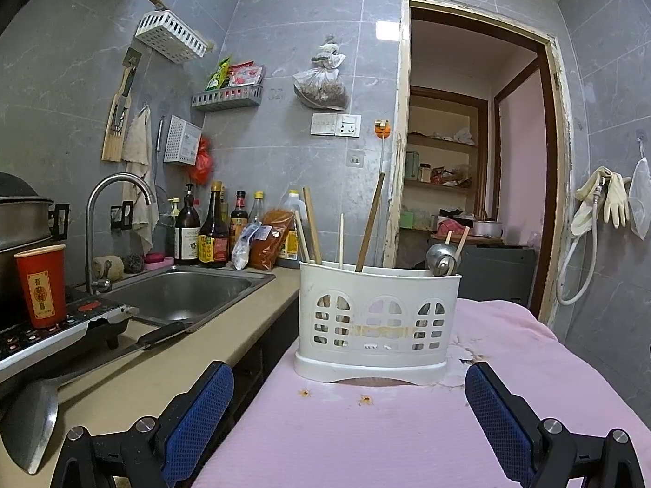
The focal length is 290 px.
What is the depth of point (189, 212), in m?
0.789
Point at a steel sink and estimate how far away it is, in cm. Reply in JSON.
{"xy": [182, 293], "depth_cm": 74.1}
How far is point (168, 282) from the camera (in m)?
0.714
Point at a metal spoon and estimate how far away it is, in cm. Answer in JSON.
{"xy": [441, 258], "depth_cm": 33.4}
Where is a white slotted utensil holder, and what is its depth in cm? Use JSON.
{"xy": [375, 323], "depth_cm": 29.4}
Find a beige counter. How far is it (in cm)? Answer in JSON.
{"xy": [127, 388], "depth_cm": 21.5}
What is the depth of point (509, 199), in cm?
167.9
